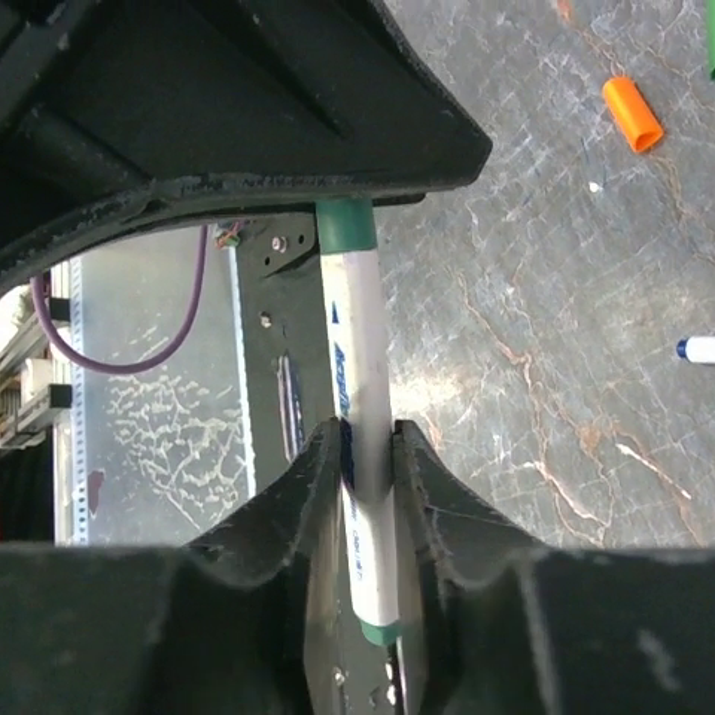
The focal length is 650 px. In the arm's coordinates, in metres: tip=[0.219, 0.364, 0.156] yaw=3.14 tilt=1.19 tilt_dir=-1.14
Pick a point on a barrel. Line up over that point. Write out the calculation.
Barrel: pixel (358, 343)
Where the gripper would land: (643, 431)
Offset right in the picture ≈ 0.010 m (as if seen from straight overhead; perspective puts the point's pixel left of the landing spot)
Offset up in the picture ≈ 0.018 m
Picture right, in the arm's axes = (cos(yaw), sin(yaw)) = (cos(3.14), sin(3.14)) = (-1.000, 0.002)
Picture up, in the arm's axes = (-sin(yaw), cos(yaw)) = (-0.002, -1.000)
Move = offset right * picture right + offset up * picture up = 0.010 * (-1.000, 0.002) + 0.018 * (-0.002, -1.000) = (-0.010, -0.018) m
Goal = tip + move = (0.219, 0.364) + (-0.010, -0.018) = (0.209, 0.346) m
Distance to move = sqrt((-0.010)^2 + (-0.018)^2) = 0.021 m
Already lined up (within 0.02 m)? 0.021 >= 0.02, so no
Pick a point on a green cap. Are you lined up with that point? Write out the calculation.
Green cap: pixel (347, 227)
Where the gripper would land: (643, 431)
Offset right in the picture ≈ 0.014 m (as if seen from straight overhead; perspective puts the point's pixel left of the landing spot)
Offset up in the picture ≈ 0.041 m
Picture right, in the arm's axes = (cos(yaw), sin(yaw)) = (cos(3.14), sin(3.14)) = (-1.000, 0.002)
Picture up, in the arm's axes = (-sin(yaw), cos(yaw)) = (-0.002, -1.000)
Move = offset right * picture right + offset up * picture up = 0.014 * (-1.000, 0.002) + 0.041 * (-0.002, -1.000) = (-0.014, -0.041) m
Goal = tip + move = (0.219, 0.364) + (-0.014, -0.041) = (0.205, 0.323) m
Distance to move = sqrt((-0.014)^2 + (-0.041)^2) = 0.043 m
Lined up (within 0.02 m)? 0.043 >= 0.02, so no
